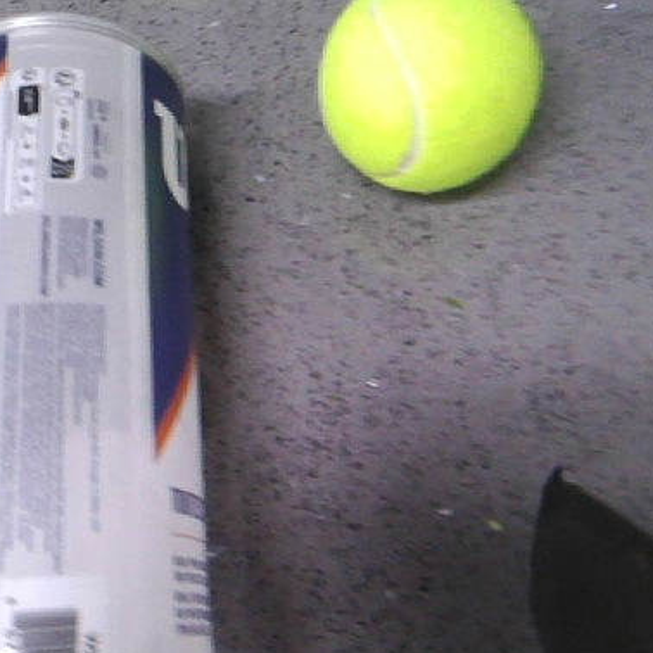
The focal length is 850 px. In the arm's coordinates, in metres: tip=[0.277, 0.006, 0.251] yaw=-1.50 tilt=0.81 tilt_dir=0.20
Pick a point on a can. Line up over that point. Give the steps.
Can: at (63, 394)
Spot straight below the gripper: (329, 644)
Error right in the picture ≈ -0.056 m
Error up in the picture ≈ 0.052 m
Picture right, in the arm's axes = (cos(yaw), sin(yaw)) = (cos(-1.50), sin(-1.50)) = (0.071, -0.997)
Picture up, in the arm's axes = (-sin(yaw), cos(yaw)) = (0.997, 0.071)
Move = error right × picture right + error up × picture up = -0.056 × (0.071, -0.997) + 0.052 × (0.997, 0.071) = (0.048, 0.060) m
Target = tip + move = (0.277, 0.006) + (0.048, 0.060) = (0.325, 0.066) m
Distance to move = √(0.048² + 0.060²) = 0.077 m
Lined up to begin with (within 0.02 m)? 0.077 ≥ 0.02, so no
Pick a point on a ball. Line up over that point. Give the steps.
Ball: at (431, 68)
Spot straight below the gripper: (329, 644)
Error right in the picture ≈ 0.041 m
Error up in the picture ≈ 0.148 m
Picture right, in the arm's axes = (cos(yaw), sin(yaw)) = (cos(-1.50), sin(-1.50)) = (0.071, -0.997)
Picture up, in the arm's axes = (-sin(yaw), cos(yaw)) = (0.997, 0.071)
Move = error right × picture right + error up × picture up = 0.041 × (0.071, -0.997) + 0.148 × (0.997, 0.071) = (0.150, -0.030) m
Target = tip + move = (0.277, 0.006) + (0.150, -0.030) = (0.427, -0.024) m
Distance to move = √(0.150² + (-0.030)²) = 0.153 m
Lined up to begin with (within 0.02 m)? 0.153 ≥ 0.02, so no
